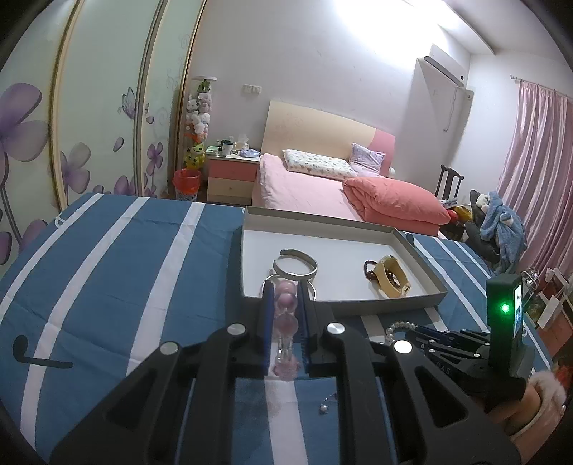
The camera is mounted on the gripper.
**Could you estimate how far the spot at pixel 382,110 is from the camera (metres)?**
2.06

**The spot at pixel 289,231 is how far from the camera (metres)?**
0.40

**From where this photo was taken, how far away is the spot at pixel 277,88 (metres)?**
1.84

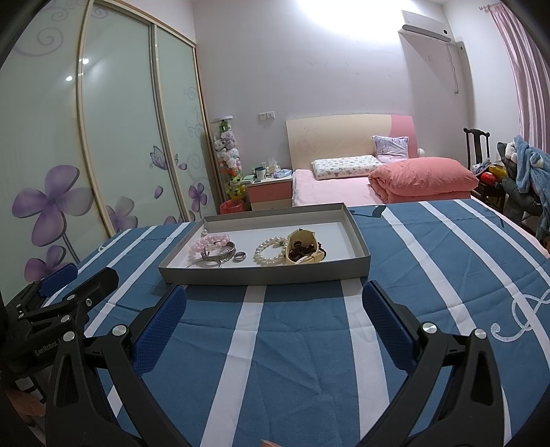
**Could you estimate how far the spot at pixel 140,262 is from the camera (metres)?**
0.40

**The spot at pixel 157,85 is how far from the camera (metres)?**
1.24

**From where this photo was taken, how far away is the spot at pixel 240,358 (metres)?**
0.19

